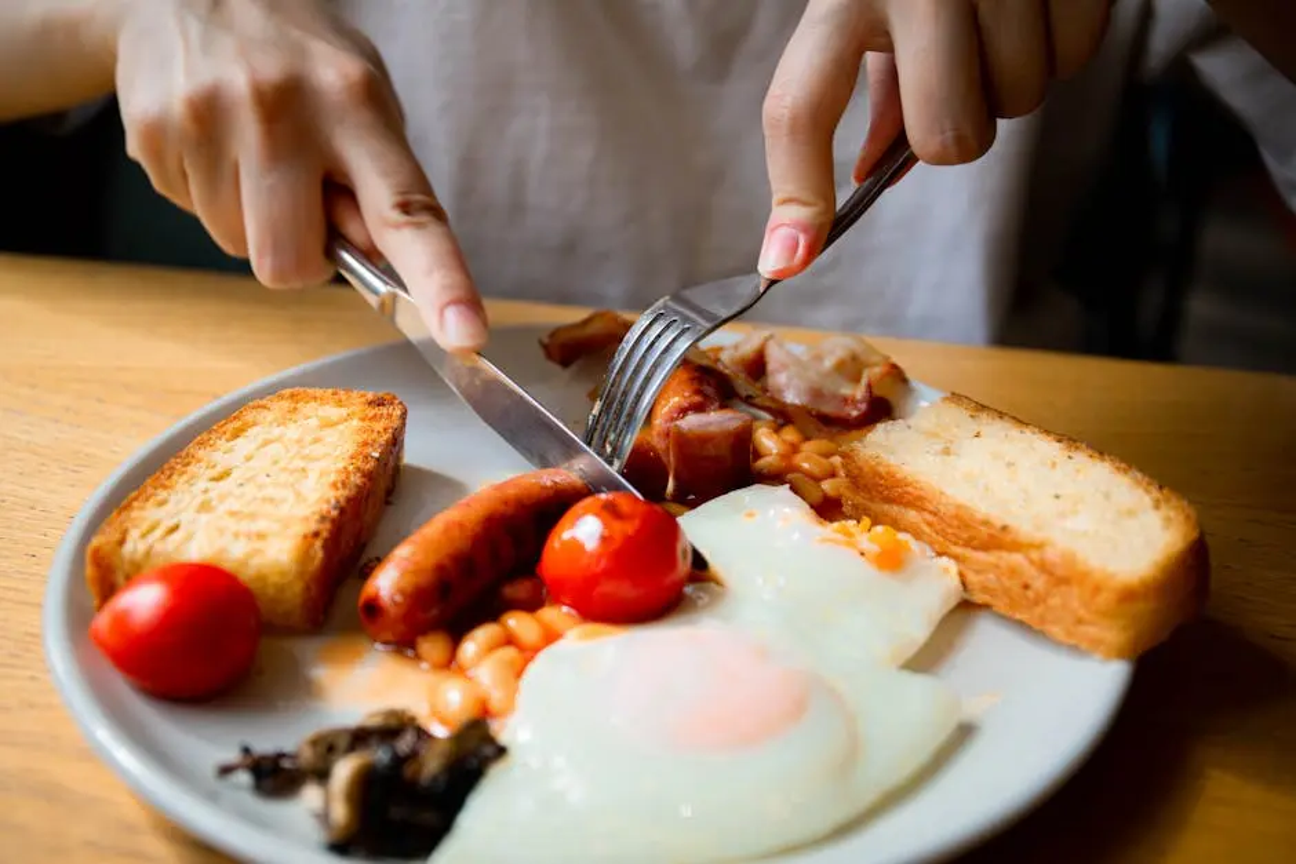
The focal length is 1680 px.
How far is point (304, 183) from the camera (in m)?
0.47
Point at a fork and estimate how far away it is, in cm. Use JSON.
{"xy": [701, 323], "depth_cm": 45.6}
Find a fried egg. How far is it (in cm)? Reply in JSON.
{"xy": [814, 583], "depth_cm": 40.1}
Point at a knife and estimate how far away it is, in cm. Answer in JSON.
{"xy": [479, 381], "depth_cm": 46.7}
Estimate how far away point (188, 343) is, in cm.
56.3
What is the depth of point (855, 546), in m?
0.41
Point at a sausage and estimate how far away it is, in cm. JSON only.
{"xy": [465, 554], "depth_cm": 40.5}
